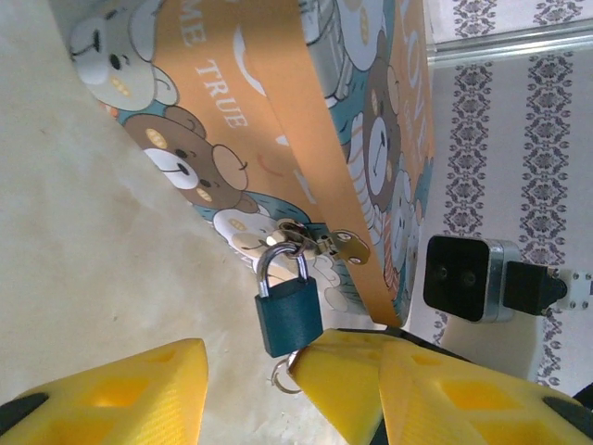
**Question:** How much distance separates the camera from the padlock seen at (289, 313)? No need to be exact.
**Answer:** 13 centimetres

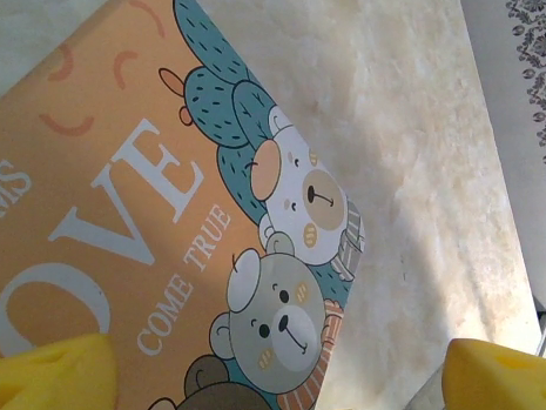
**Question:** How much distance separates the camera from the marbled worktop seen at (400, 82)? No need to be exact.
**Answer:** 41 centimetres

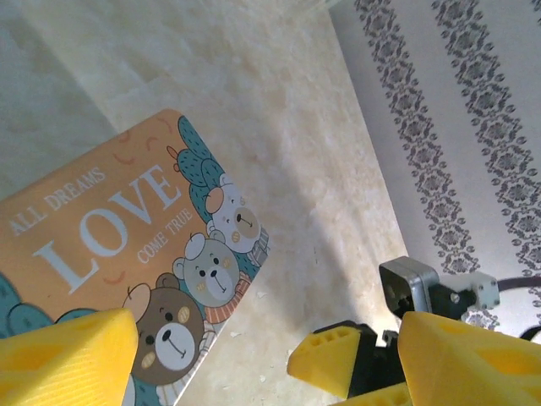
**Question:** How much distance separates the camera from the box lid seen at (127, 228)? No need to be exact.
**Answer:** 18 centimetres

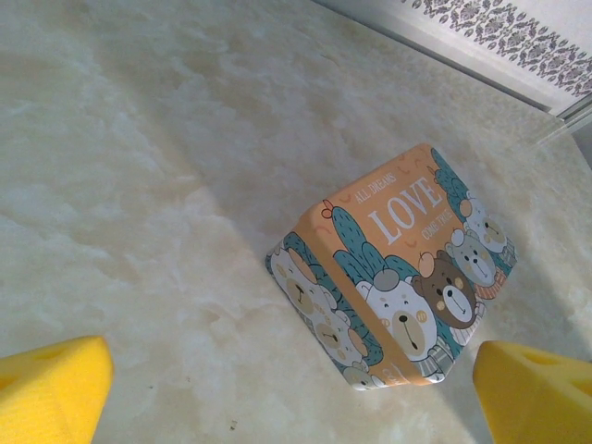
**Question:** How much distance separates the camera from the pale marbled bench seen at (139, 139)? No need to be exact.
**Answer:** 28 centimetres

